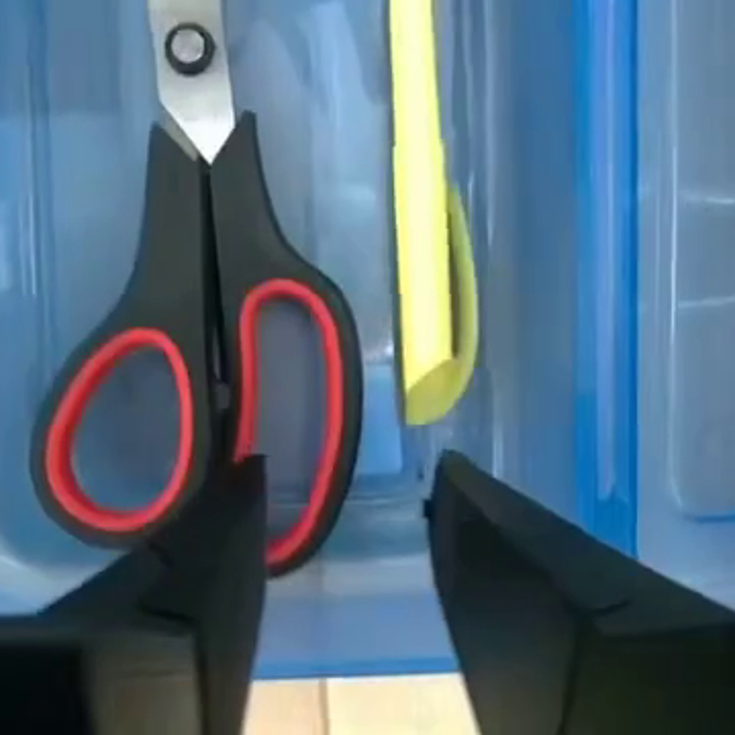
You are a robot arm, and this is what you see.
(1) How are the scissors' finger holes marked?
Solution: The black handles have red lining around the finger holes.
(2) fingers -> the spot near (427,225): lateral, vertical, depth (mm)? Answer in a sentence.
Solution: The displacement from the fingertips to the spot near (427,225) in the end-effector frame is 20 mm to the right, 35 mm up and 49 mm forward.
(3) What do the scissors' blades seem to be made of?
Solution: Shiny metal
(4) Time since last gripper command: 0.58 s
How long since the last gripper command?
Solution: 0.58 s
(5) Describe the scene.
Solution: A pair of scissors with black and red handles lies in a clear bluish plastic container beside a long yellow object with a clip-like strip. Two dark gripper jaws reach in from the bottom of the view. A light wood-like surface shows below the container.
